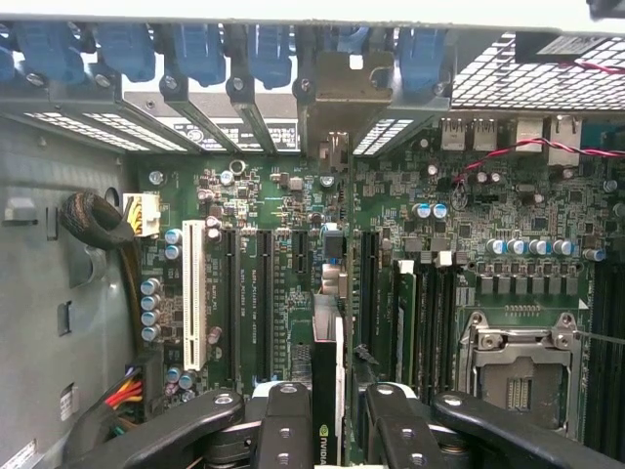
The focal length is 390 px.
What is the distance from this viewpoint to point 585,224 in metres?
0.230

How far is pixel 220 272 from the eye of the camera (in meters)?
0.228

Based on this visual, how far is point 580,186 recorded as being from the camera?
0.229m

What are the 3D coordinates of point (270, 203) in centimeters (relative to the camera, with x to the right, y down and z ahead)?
(-2.5, -2.1, 22.7)

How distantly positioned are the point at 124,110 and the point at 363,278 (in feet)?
0.497

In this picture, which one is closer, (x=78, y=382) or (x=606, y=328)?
(x=78, y=382)

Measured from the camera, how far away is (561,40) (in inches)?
3.39

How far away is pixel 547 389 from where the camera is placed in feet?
0.772

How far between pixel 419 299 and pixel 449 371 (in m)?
0.049

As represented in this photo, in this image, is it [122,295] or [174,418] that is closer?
[174,418]

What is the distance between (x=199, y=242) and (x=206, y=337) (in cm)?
5.7

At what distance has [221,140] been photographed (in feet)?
0.605

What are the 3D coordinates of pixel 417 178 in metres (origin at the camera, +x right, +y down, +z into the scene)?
(0.062, -0.036, 0.227)

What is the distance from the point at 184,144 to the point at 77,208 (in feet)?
0.190

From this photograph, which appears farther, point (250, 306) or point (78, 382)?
point (250, 306)

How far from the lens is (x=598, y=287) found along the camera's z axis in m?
0.232

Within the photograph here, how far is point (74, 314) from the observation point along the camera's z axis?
0.177 m

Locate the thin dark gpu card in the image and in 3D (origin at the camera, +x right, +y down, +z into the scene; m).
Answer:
(326, 361), at (0.005, 0.039, 0.124)
